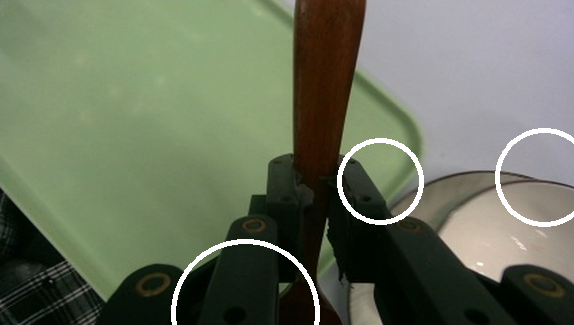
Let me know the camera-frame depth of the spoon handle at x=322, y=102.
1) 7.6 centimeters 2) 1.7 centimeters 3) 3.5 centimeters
1)
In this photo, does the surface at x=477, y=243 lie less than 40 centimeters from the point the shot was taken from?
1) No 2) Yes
2)
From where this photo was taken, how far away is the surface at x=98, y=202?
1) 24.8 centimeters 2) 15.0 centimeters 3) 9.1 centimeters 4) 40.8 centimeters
1)
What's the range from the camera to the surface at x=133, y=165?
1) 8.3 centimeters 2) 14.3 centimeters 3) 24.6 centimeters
3)
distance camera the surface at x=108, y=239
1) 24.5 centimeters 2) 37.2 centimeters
1)
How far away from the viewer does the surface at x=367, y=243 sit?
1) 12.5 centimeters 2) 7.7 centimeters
2)
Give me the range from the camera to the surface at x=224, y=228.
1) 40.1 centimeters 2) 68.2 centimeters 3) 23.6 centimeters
3)
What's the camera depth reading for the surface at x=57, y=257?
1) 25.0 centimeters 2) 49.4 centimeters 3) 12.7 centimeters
1)
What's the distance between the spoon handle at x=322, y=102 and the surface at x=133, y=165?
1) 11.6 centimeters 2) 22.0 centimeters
2)
